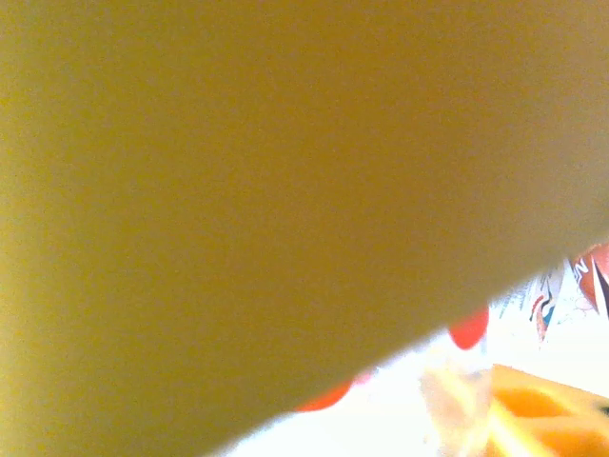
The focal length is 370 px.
Estimate how far from the lens the spot at column 577, row 359 is. -> ~25.1 cm
What distance separates the spot at column 585, row 327 from the camera? -> ~25.8 cm
How long would a straight line from the spot at column 577, row 359 to the spot at column 585, row 327 be? -> ~2.4 cm
